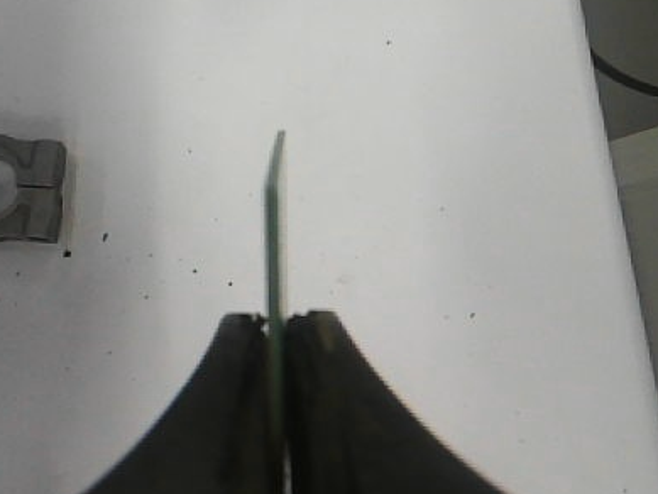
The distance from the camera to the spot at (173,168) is 12.5 in.
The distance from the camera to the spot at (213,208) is 12.4 in.
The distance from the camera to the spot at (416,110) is 12.9 in.
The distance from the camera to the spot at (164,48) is 12.9 in.
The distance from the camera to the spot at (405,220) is 12.5 in.
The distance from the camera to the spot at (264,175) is 12.5 in.
